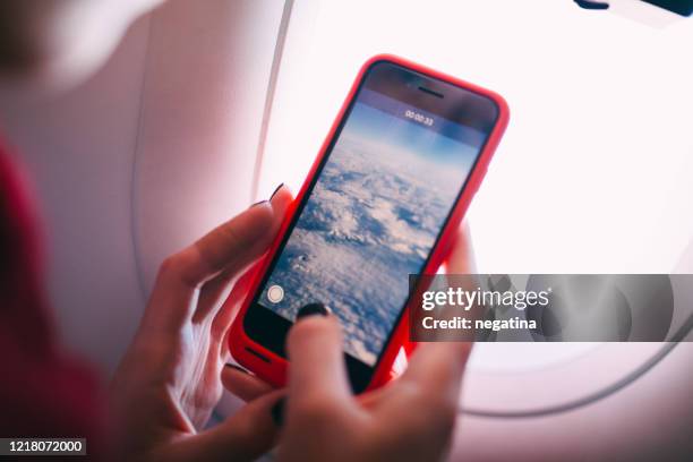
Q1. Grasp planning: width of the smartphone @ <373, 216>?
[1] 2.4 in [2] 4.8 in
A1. 1

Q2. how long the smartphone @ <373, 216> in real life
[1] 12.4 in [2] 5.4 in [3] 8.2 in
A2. 2

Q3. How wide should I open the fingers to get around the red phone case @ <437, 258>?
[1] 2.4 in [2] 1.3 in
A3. 1

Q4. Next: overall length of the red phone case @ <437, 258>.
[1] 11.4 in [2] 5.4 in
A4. 2

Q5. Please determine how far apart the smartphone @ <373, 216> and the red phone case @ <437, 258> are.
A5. 1.2 in

